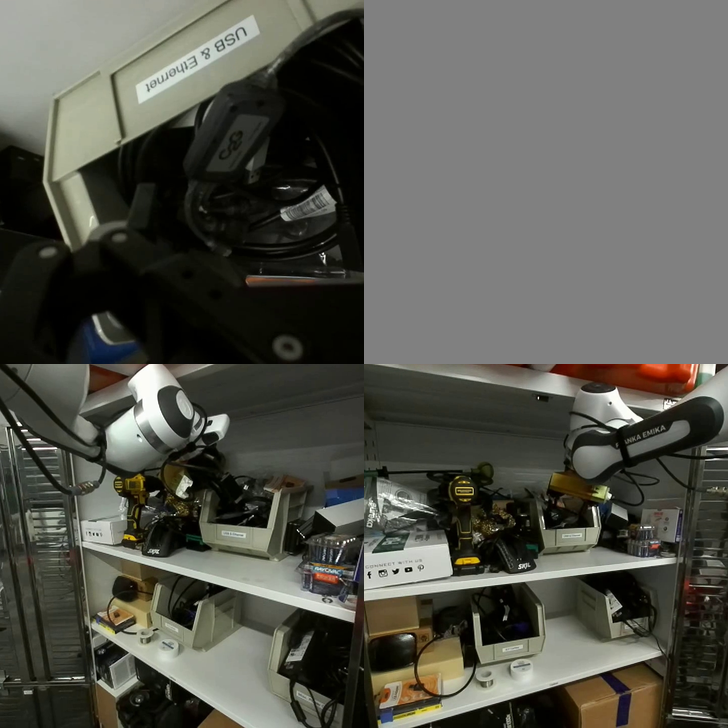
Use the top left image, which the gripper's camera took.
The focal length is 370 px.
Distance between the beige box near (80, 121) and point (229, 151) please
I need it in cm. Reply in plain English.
approx 9.3 cm
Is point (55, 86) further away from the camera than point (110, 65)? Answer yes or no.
yes
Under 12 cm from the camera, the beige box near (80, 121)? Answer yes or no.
no
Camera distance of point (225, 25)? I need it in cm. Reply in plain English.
Roughly 17.3 cm from the viewpoint.
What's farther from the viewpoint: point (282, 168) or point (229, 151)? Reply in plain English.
Point (282, 168) is the more distant one.
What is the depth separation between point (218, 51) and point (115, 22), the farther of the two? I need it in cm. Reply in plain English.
It's 5.2 cm farther away.
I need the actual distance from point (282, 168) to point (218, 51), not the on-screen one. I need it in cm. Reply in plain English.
roughly 8.5 cm
